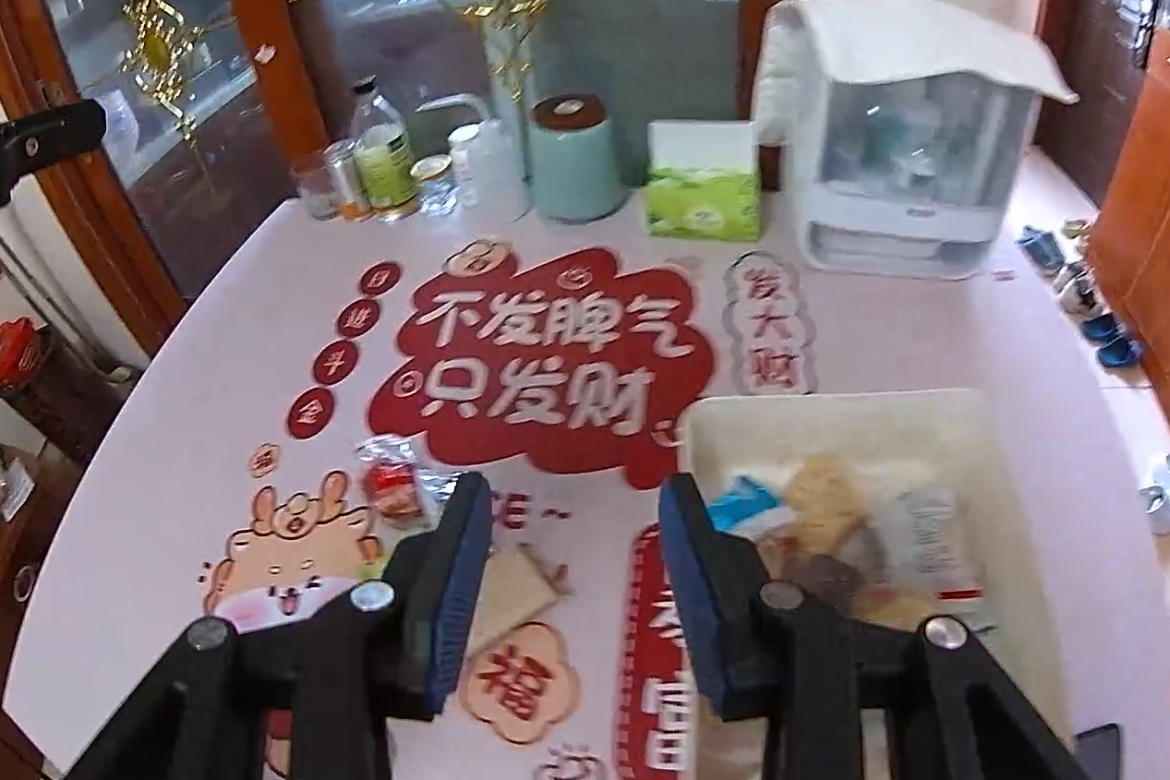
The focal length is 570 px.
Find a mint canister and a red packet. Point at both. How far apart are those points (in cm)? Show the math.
Mint canister: at (572, 158), depth ≈ 62.1 cm
Red packet: at (392, 486), depth ≈ 41.7 cm
Difference across the image ≈ 35.2 cm
Depth difference = 62.1 - 41.7 = 20.4 cm
Straight-line distance = √(difference across the image² + depth difference²) = √(35.2² + 20.4²) = 40.7 cm
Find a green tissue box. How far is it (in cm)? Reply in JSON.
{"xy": [702, 195], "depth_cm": 60.5}
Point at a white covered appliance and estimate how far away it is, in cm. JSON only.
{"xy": [905, 149], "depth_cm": 46.8}
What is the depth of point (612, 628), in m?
0.355
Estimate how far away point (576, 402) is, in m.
0.496
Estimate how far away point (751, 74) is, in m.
0.619
